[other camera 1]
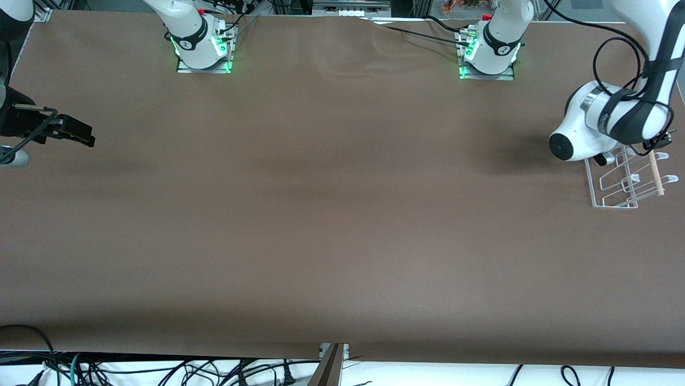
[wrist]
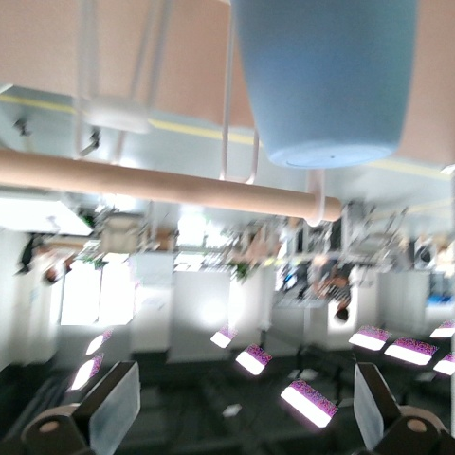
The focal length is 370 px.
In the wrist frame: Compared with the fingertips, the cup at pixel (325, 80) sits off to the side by 3.0 centimeters to the right.
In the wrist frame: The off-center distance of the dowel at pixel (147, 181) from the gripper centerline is 4.6 centimeters to the left.
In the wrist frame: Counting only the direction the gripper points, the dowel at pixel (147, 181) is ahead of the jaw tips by 0.9 centimeters.
